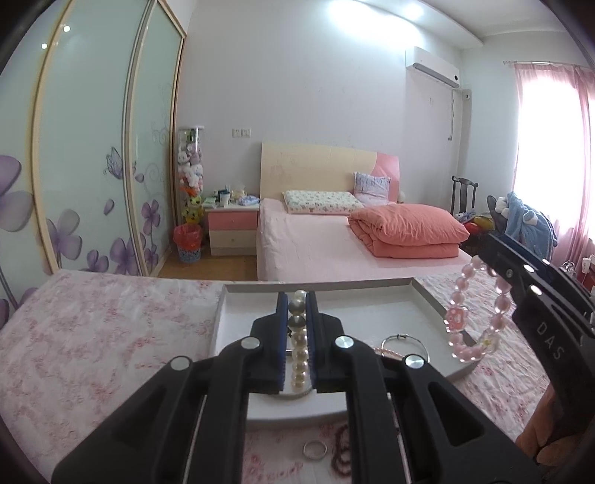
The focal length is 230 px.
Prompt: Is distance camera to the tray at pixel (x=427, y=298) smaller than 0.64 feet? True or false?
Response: False

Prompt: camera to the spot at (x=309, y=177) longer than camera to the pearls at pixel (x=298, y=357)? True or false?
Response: True

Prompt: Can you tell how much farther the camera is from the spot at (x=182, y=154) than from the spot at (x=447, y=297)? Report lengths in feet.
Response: 4.4

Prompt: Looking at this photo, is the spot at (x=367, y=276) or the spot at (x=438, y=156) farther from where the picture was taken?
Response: spot at (x=438, y=156)

